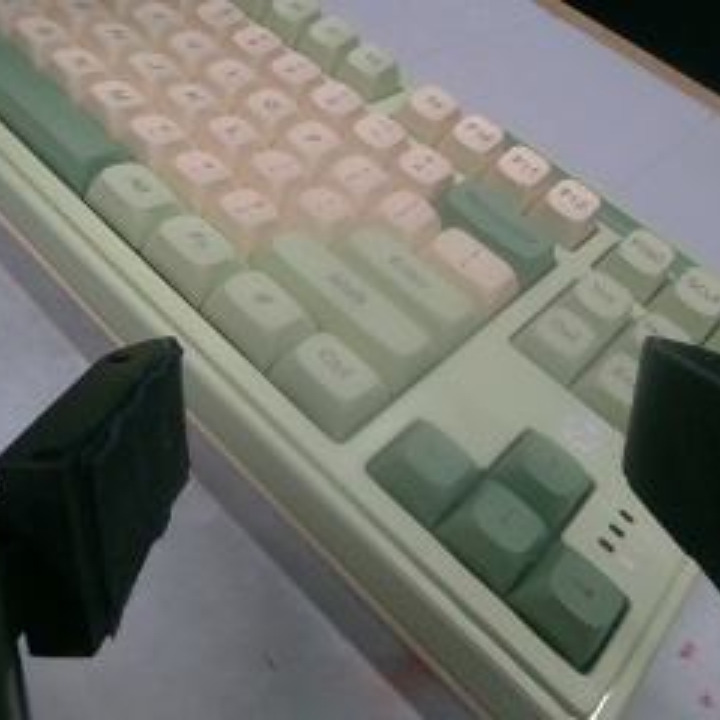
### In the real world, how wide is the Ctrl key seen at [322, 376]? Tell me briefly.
Approximately 2.2 cm.

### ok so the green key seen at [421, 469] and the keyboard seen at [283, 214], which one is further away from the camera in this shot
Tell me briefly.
It's the keyboard.

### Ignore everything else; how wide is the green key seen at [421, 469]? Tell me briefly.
I'd estimate 1.7 cm.

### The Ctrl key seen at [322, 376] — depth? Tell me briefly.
Around 14.2 cm.

